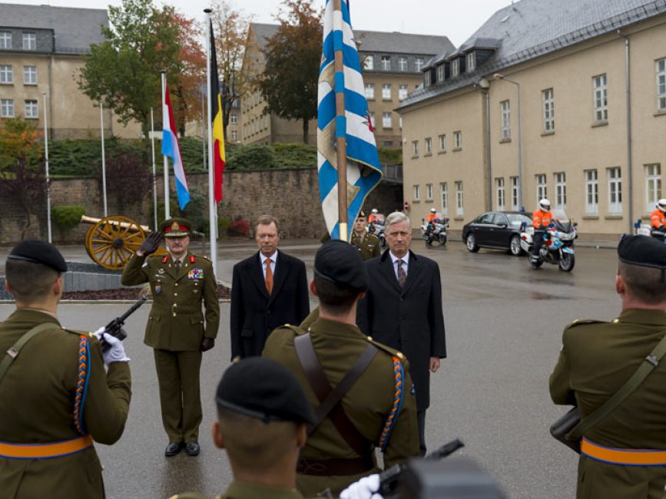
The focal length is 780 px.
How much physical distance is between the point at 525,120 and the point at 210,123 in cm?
2768

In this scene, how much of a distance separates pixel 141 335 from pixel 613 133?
2775 cm

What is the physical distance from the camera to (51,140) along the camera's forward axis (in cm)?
5803

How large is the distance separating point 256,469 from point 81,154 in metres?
55.0

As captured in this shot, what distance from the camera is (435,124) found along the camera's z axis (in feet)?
160

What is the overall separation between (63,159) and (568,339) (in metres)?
53.7

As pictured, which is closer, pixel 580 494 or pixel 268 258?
pixel 580 494

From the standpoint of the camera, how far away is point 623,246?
10.3ft

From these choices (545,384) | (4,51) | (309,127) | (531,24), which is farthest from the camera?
(309,127)

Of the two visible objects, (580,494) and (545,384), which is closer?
(580,494)

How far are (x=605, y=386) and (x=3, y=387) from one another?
2.30 metres

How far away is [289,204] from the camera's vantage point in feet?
175

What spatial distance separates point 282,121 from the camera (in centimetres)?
7554

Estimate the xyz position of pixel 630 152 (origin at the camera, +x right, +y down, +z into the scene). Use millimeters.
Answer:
(12546, -4101, 32720)

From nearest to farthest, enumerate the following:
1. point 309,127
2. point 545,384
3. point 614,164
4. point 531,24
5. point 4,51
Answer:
point 545,384
point 614,164
point 531,24
point 4,51
point 309,127

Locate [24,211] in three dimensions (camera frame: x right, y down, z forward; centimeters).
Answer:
(-1853, -228, 4680)

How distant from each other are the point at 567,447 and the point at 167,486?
3.03 m

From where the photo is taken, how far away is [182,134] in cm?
6375

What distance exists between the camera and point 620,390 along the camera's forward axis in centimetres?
293

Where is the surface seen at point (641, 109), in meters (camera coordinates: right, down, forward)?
(12.86, -5.85, 32.37)

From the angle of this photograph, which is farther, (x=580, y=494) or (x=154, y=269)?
(x=154, y=269)

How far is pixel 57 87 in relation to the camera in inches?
2536

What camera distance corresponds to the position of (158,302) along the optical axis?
637cm
